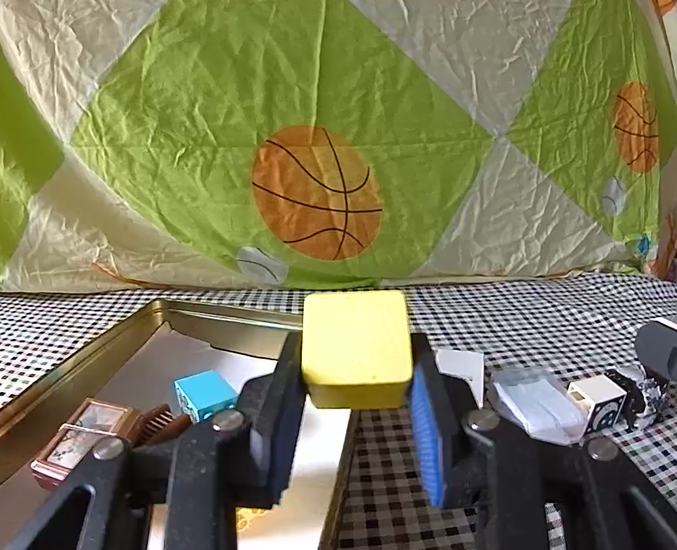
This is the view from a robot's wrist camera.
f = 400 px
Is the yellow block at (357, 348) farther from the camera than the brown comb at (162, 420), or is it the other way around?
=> the brown comb
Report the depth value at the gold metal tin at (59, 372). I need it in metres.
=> 0.220 m
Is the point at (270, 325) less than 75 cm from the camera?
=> yes
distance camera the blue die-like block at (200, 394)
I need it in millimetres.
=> 240 mm
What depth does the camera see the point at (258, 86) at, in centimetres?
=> 40.3 cm
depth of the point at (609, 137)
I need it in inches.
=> 19.9 in
